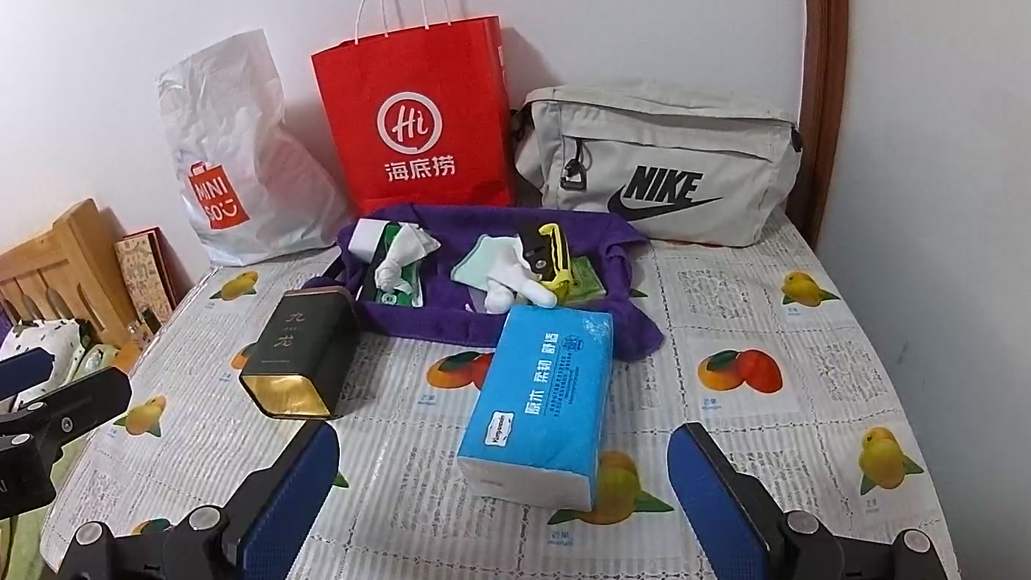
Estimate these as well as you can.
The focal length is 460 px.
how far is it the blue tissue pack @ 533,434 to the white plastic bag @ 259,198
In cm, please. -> 46.8 centimeters
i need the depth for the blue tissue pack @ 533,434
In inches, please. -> 11.2 inches
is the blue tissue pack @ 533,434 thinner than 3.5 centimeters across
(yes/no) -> No
